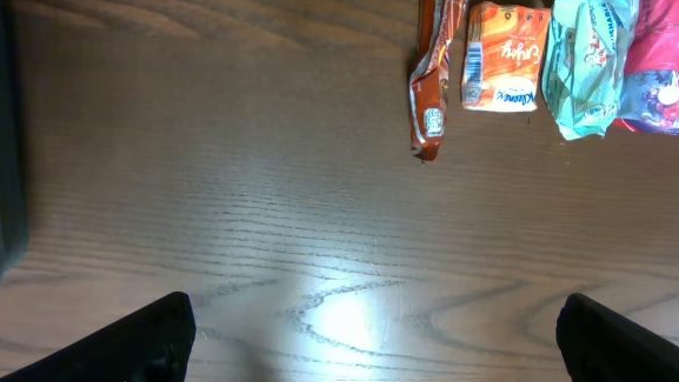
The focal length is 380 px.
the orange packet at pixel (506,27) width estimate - 5.2 centimeters.
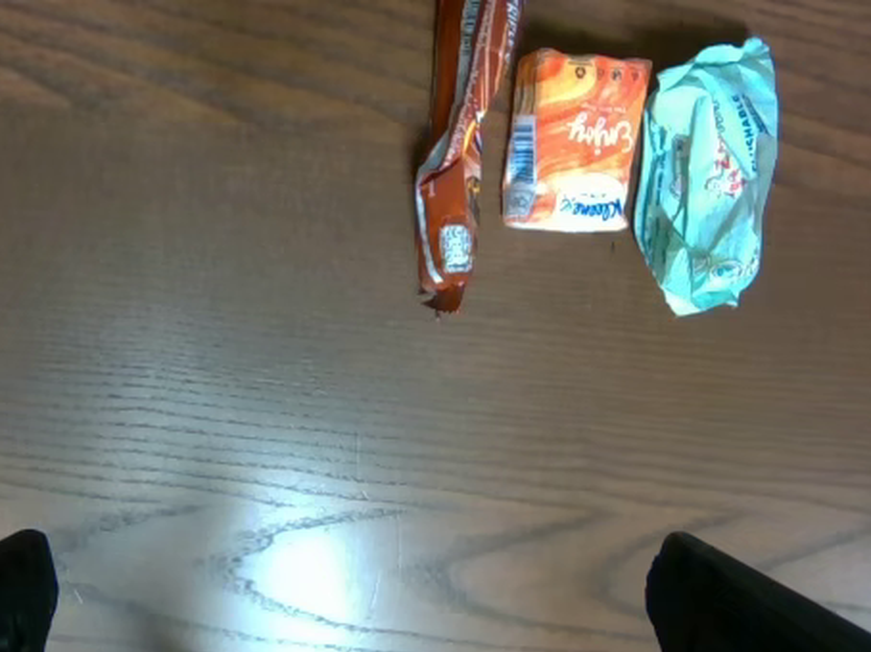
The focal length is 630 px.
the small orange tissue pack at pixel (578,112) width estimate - 5.4 centimeters.
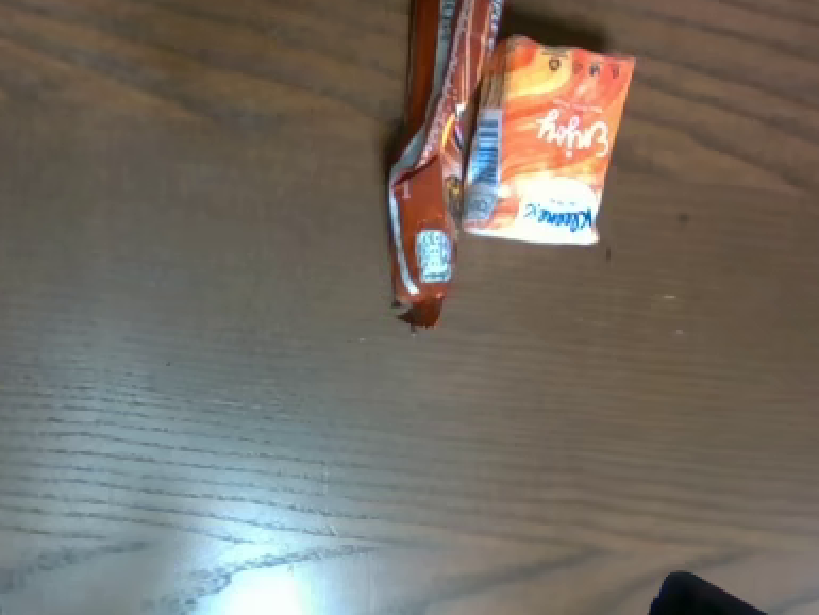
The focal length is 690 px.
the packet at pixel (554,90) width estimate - 5.3 centimeters.
